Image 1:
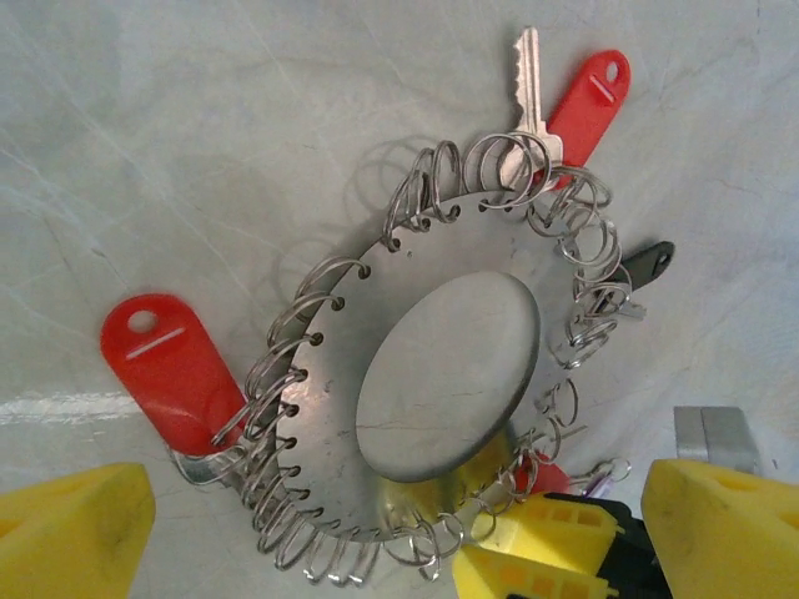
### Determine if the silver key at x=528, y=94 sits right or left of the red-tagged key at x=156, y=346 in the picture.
Right

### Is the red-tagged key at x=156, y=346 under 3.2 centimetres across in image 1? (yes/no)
Yes

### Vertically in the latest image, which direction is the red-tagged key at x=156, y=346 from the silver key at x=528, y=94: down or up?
Down

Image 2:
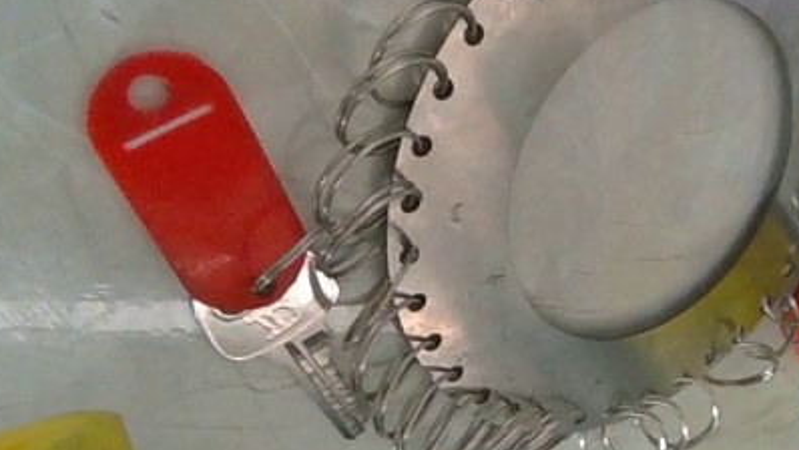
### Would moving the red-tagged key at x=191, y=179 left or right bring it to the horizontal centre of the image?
Right

